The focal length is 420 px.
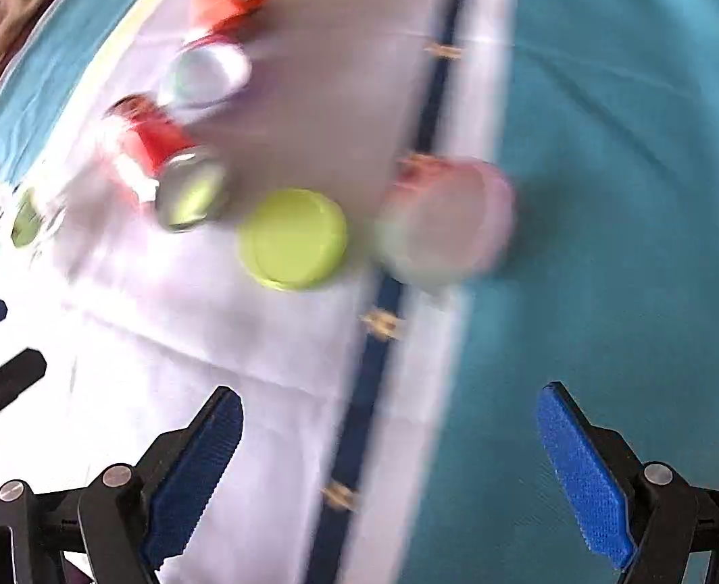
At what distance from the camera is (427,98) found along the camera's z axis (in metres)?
0.229

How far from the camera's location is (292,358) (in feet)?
0.691

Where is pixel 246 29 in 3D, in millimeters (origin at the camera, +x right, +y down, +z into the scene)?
(-96, -211, 278)

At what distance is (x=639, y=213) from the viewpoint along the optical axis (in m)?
0.186

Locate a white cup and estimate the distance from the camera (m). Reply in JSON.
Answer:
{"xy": [207, 71], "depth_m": 0.253}

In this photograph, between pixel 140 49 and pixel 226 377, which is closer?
pixel 226 377

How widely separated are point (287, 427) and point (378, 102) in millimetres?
194

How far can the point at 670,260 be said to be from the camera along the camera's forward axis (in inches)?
6.96

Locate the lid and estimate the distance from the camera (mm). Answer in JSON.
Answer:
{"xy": [293, 239], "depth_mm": 215}

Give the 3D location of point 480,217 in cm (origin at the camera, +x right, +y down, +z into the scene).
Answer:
(5.7, -3.6, 18.9)

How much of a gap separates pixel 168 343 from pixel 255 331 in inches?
2.35

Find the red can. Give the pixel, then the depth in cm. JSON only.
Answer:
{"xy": [159, 162], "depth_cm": 18.8}

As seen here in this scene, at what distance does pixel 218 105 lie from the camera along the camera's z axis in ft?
0.862

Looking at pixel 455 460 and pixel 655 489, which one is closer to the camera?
pixel 655 489

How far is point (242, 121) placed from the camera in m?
0.254

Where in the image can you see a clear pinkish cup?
(443, 223)

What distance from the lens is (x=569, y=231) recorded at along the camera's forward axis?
19.3 cm

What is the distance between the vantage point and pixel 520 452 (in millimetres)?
176

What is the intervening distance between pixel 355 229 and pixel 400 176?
3.9cm

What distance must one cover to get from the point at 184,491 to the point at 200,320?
0.525 ft

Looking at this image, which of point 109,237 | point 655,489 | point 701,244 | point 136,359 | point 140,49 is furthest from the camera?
point 140,49
